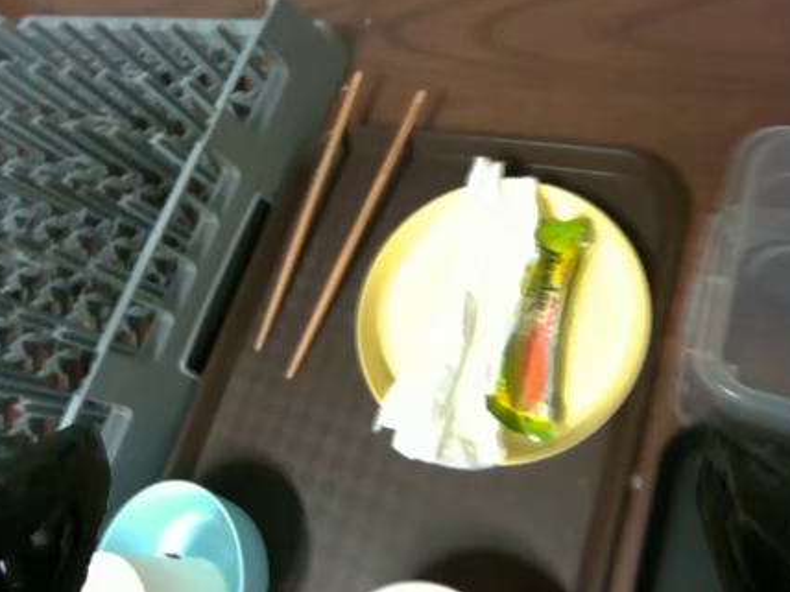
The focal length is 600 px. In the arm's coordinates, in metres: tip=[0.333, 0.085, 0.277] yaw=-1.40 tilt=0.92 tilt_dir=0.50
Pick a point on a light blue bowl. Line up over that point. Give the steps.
Light blue bowl: at (176, 520)
Spot straight below the gripper: (592, 515)
Offset right in the image: about -0.273 m
Offset up in the image: about -0.006 m
Image right, in the arm's axes = (cos(yaw), sin(yaw)) = (cos(-1.40), sin(-1.40)) = (0.170, -0.985)
Image up, in the arm's axes = (-sin(yaw), cos(yaw)) = (0.985, 0.170)
Move = offset right * image right + offset up * image up = -0.273 * (0.170, -0.985) + (-0.006) * (0.985, 0.170) = (-0.052, 0.268) m
Goal = tip + move = (0.333, 0.085) + (-0.052, 0.268) = (0.281, 0.353) m
Distance to move = sqrt((-0.052)^2 + 0.268^2) = 0.273 m
Already lined up (within 0.02 m)? 0.273 >= 0.02, so no
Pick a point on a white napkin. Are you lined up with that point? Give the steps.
White napkin: at (447, 434)
Spot straight below the gripper: (592, 515)
Offset right in the image: about -0.077 m
Offset up in the image: about 0.045 m
Image right, in the arm's axes = (cos(yaw), sin(yaw)) = (cos(-1.40), sin(-1.40)) = (0.170, -0.985)
Image up, in the arm's axes = (-sin(yaw), cos(yaw)) = (0.985, 0.170)
Move = offset right * image right + offset up * image up = -0.077 * (0.170, -0.985) + 0.045 * (0.985, 0.170) = (0.031, 0.083) m
Goal = tip + move = (0.333, 0.085) + (0.031, 0.083) = (0.364, 0.168) m
Distance to move = sqrt(0.031^2 + 0.083^2) = 0.089 m
Lined up (within 0.02 m)? 0.089 >= 0.02, so no
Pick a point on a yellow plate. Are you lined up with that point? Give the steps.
Yellow plate: at (608, 318)
Spot straight below the gripper: (592, 515)
Offset right in the image: about 0.023 m
Offset up in the image: about 0.108 m
Image right, in the arm's axes = (cos(yaw), sin(yaw)) = (cos(-1.40), sin(-1.40)) = (0.170, -0.985)
Image up, in the arm's axes = (-sin(yaw), cos(yaw)) = (0.985, 0.170)
Move = offset right * image right + offset up * image up = 0.023 * (0.170, -0.985) + 0.108 * (0.985, 0.170) = (0.110, -0.004) m
Goal = tip + move = (0.333, 0.085) + (0.110, -0.004) = (0.443, 0.081) m
Distance to move = sqrt(0.110^2 + (-0.004)^2) = 0.110 m
Lined up (within 0.02 m)? 0.110 >= 0.02, so no
